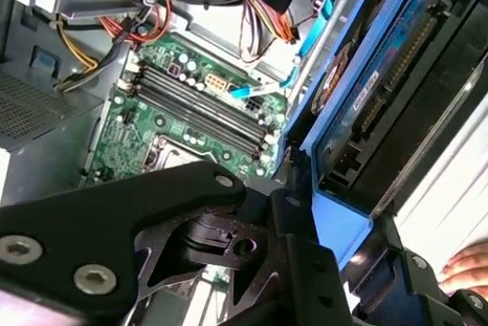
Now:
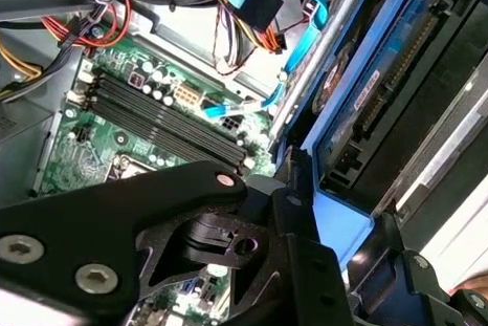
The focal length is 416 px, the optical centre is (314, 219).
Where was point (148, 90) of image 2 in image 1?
[183, 78]
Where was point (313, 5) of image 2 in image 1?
[321, 1]
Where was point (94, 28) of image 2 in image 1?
[140, 27]
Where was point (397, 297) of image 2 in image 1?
on the gripper
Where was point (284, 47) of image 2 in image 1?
[297, 38]
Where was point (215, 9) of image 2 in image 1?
[241, 7]
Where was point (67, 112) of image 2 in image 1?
[116, 99]
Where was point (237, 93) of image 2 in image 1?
[257, 80]
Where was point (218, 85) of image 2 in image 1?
[241, 73]
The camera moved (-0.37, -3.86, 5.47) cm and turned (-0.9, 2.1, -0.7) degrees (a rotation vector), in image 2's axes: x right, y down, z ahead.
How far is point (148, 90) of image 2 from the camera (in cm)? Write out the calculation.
Same point in image 1: (183, 78)
Lens distortion: small
With the camera's turn undone = (183, 78) rotated by (0.9, -2.1, 0.7) degrees = (167, 67)
Disparity in y = 67 - 90 = -23 px
Pixels from centre = 67 - 219 = -152 px
Depth = (focal length × move down - pixels from centre × move ahead) / disparity = (416 × (-3.86) - (-152) × 5.47) / (-23) = (-1605.76 - (-831.44)) / (-23) = -774.32 / (-23) = 33.7 cm
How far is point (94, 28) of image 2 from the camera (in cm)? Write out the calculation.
Same point in image 1: (140, 27)
Lens distortion: small
With the camera's turn undone = (140, 27) rotated by (0.9, -2.1, 0.7) degrees = (123, 14)
Disparity in x = 123 - 94 = 29 px
Pixels from centre = 123 - 314 = -191 px
Depth = (focal length × move right - pixels from centre × move ahead) / disparity = (416 × (-0.37) - (-191) × 5.47) / 29 = (-153.92 - (-1044.77)) / 29 = 890.85 / 29 = 30.7 cm
